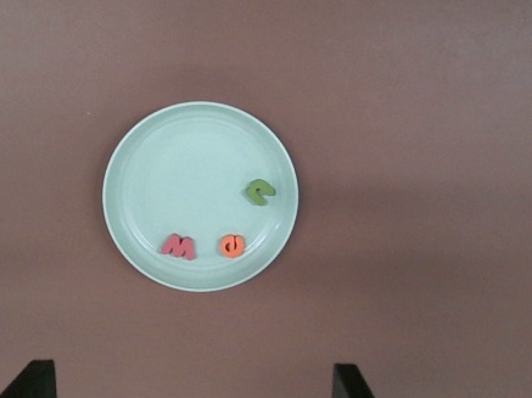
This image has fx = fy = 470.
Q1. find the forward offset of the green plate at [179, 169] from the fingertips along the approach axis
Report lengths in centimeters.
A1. 33.5cm

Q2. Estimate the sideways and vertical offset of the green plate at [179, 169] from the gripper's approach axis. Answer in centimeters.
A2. 3.8cm to the left and 5.5cm up

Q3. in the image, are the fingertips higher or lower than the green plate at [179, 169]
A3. lower

